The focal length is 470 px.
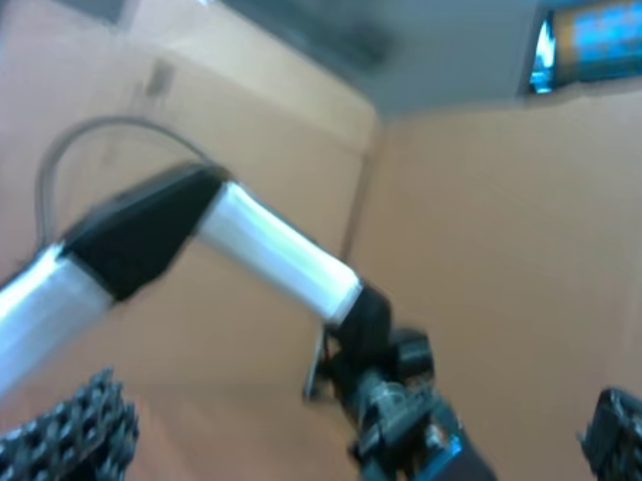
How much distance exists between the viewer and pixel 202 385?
3.540ft

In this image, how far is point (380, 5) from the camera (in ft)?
10.85

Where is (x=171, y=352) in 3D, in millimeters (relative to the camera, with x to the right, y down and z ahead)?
(-315, 239, 1027)

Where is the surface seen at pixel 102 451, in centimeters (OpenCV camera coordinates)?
(-3.8, 3.7, 8.6)

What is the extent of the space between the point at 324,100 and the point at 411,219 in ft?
1.21

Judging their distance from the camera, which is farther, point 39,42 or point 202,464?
point 39,42

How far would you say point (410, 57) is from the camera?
2.96 meters

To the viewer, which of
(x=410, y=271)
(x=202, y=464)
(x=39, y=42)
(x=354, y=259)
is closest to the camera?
(x=202, y=464)

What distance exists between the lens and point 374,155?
1202mm

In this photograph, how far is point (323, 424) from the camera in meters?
1.04

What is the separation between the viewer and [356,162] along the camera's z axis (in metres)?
1.21

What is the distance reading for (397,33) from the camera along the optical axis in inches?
123.58

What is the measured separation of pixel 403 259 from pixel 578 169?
41.4cm

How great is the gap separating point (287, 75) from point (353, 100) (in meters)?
0.19

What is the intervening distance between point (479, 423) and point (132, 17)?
952 mm

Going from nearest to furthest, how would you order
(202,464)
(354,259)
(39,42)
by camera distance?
1. (202,464)
2. (39,42)
3. (354,259)

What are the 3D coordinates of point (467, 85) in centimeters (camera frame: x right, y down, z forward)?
(81.5, -86.2, 249.9)

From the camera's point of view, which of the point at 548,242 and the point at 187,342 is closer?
the point at 548,242

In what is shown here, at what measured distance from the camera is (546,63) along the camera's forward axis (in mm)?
2039

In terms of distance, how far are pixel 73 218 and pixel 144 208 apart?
1.988 feet

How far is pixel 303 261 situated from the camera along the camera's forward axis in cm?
44.9

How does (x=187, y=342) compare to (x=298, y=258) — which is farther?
(x=187, y=342)

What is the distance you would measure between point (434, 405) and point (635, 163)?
0.50 metres
